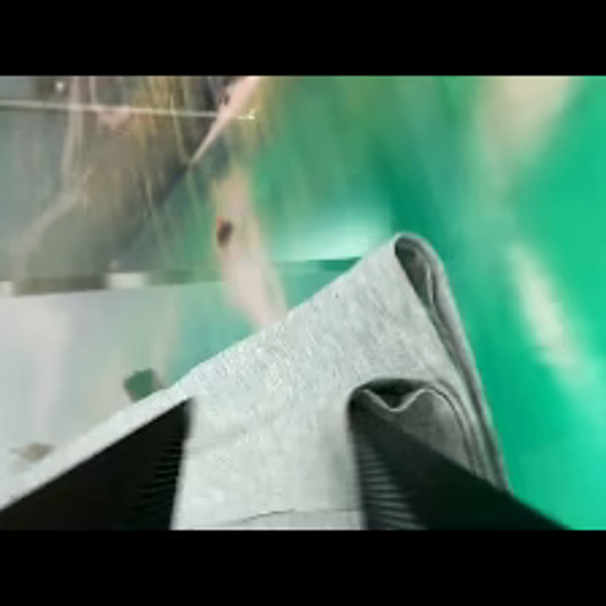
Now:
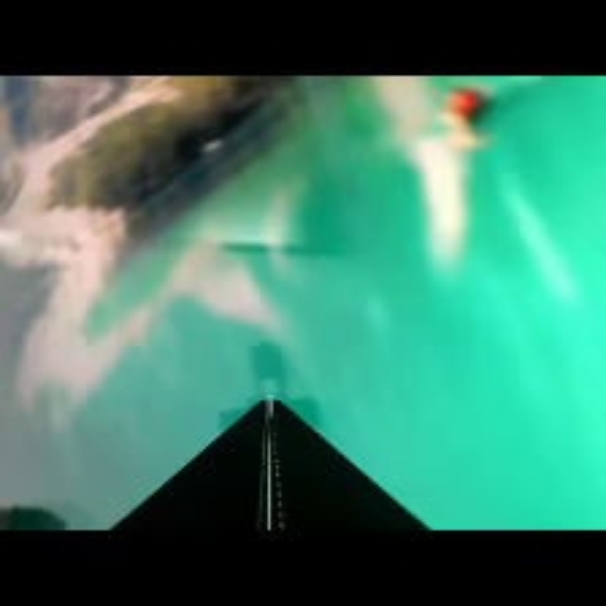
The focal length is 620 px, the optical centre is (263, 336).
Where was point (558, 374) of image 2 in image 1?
out of view
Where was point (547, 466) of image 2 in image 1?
out of view
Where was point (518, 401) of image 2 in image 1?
out of view
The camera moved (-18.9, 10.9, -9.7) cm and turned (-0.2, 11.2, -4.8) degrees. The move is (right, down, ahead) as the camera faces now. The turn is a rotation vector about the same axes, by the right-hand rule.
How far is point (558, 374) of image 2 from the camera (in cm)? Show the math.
Same point in image 1: out of view, so can't triangulate
Estimated depth ≈ 33.7 cm
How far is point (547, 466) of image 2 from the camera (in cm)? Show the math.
Same point in image 1: out of view, so can't triangulate
Estimated depth ≈ 34.2 cm
